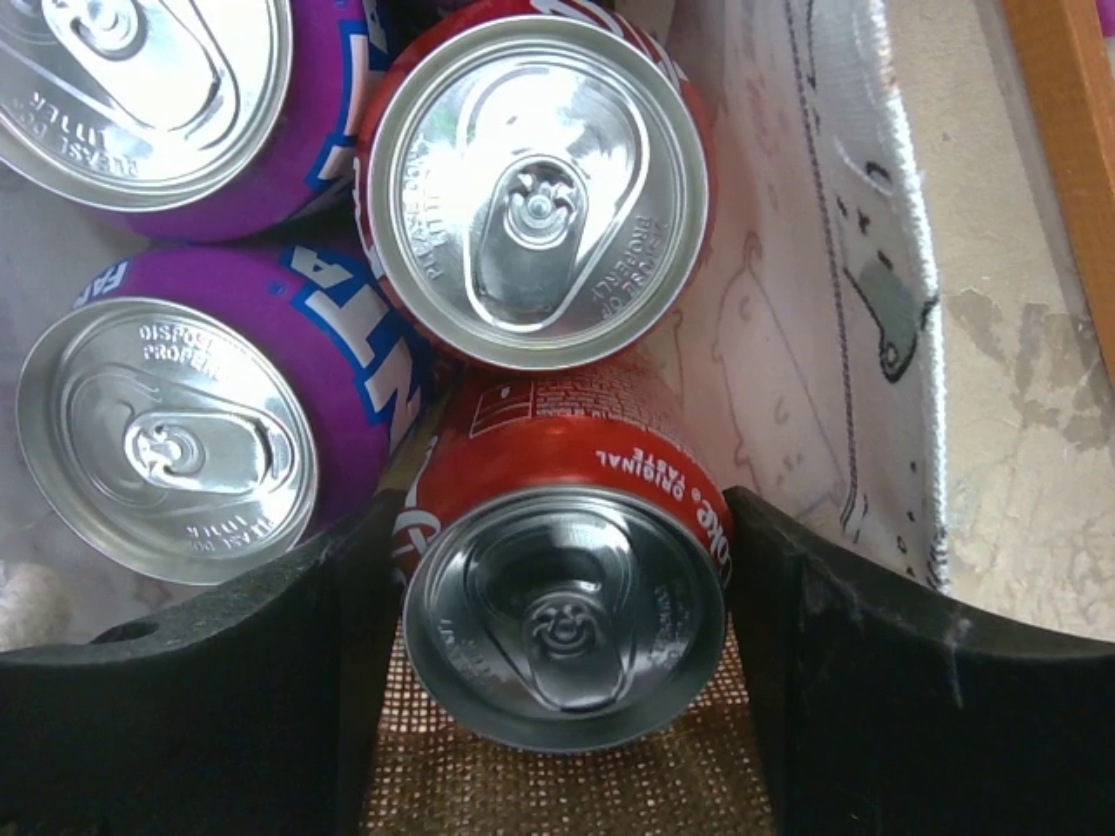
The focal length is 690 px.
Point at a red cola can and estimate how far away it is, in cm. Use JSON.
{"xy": [532, 155], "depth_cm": 10.8}
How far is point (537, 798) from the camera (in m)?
0.113
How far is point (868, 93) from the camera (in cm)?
7.6
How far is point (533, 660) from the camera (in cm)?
10.4
